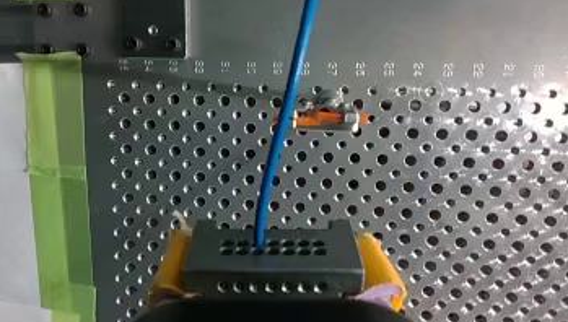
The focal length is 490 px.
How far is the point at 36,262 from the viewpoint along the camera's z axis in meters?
0.413

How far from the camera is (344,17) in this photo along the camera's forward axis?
1.160 feet

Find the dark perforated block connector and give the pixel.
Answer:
[272,251]

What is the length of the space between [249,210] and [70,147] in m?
0.155

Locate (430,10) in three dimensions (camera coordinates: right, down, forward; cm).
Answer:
(10.1, -10.3, 34.7)

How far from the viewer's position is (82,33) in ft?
1.234

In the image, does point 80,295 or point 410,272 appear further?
point 80,295

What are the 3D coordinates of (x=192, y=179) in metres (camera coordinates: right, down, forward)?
(-0.072, 0.015, 0.386)

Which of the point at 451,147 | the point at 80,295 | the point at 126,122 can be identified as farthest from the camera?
the point at 80,295

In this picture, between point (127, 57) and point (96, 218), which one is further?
point (96, 218)

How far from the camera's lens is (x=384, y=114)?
1.185 feet

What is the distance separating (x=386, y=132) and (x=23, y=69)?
28.8cm

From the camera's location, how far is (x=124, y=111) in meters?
0.383

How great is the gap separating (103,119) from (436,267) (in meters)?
0.284

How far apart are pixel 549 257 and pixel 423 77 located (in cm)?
16.1

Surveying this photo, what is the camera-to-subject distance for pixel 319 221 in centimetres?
38.0

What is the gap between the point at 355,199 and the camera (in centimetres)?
37.4

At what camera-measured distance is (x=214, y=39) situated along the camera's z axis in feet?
1.202

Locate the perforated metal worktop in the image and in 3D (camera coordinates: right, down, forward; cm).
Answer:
(489, 213), at (15.0, 3.9, 36.4)
